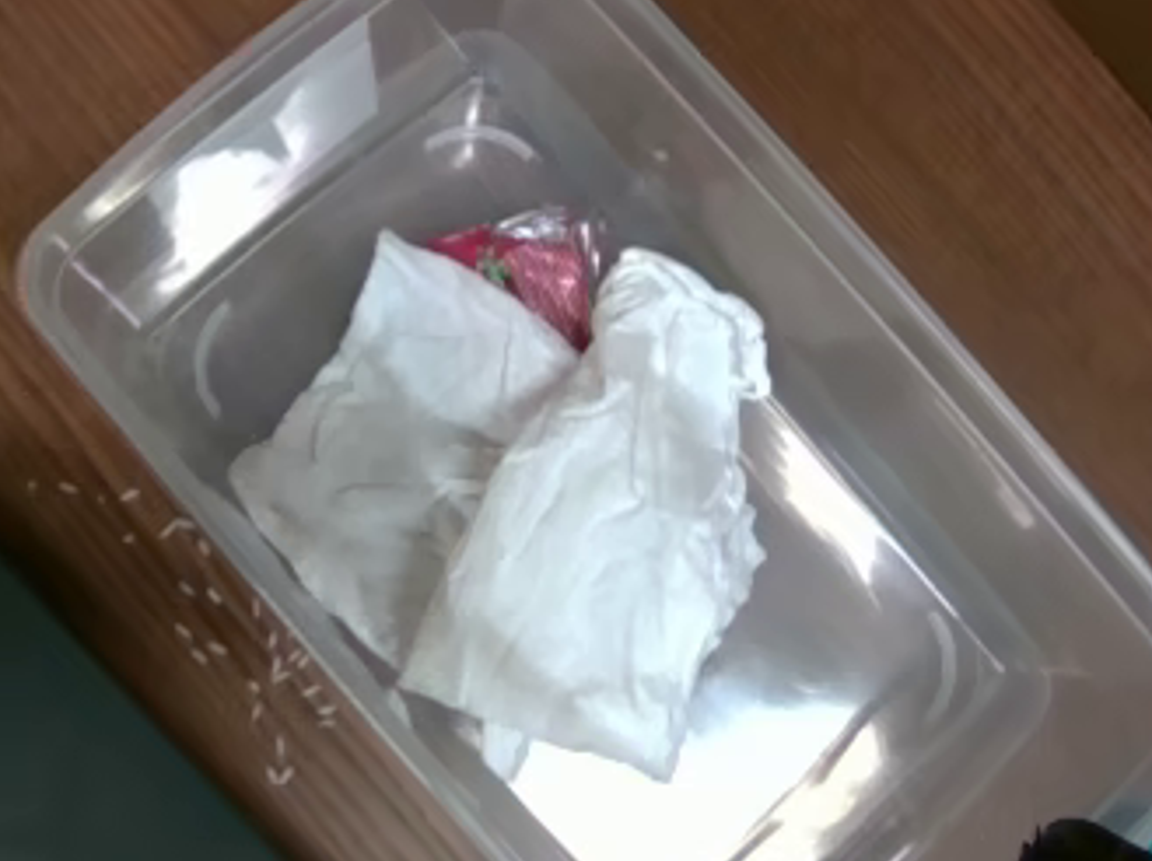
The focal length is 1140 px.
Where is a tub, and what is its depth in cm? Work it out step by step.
Position in the image: (246, 131)
Endpoints: (386, 742), (913, 291)
Span in the image = √((913 − 386)² + (742 − 291)²) = 694 px
Physical span ≈ 19.1 cm
Distance = focal length × physical span / span in the image = 1140 × 19.1 / 694 = 31.4 cm
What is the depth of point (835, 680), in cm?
40.3
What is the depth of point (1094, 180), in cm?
43.6
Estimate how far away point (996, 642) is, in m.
0.404
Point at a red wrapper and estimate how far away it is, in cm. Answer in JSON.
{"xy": [530, 257], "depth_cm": 38.7}
